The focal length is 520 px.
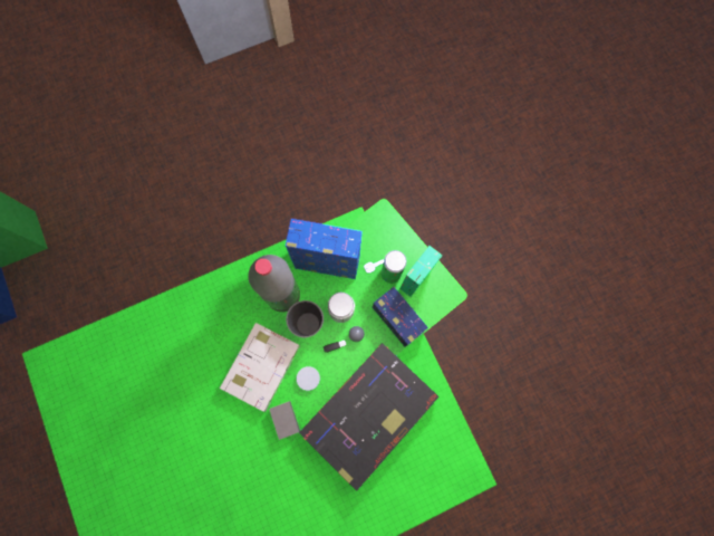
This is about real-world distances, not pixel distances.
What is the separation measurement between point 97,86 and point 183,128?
1.376 ft

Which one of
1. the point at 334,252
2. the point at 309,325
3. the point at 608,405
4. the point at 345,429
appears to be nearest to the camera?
the point at 334,252

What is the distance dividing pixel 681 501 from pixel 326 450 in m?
1.45

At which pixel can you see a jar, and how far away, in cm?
(340, 307), 120.5 cm

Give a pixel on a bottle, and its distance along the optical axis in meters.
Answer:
[273,283], 1.047 meters

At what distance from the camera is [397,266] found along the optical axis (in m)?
1.19

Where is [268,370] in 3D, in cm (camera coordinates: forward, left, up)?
(123.3, 21.1, -24.3)

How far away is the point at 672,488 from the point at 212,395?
1.66 m

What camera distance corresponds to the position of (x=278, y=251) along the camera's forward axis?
133.4 cm

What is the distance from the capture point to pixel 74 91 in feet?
7.11

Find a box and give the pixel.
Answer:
[399,316]

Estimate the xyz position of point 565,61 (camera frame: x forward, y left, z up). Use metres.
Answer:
(2.236, -0.897, 0.888)

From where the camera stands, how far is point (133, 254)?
79.21 inches

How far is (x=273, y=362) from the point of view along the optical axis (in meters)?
1.24

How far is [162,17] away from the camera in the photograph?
225.5 cm

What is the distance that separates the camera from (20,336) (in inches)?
76.10

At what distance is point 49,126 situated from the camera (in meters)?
2.13

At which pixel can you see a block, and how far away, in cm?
[285, 420], 120.9 cm

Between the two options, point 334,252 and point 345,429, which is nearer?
point 334,252

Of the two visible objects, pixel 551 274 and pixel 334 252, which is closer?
pixel 334 252

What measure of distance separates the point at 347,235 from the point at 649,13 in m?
2.06
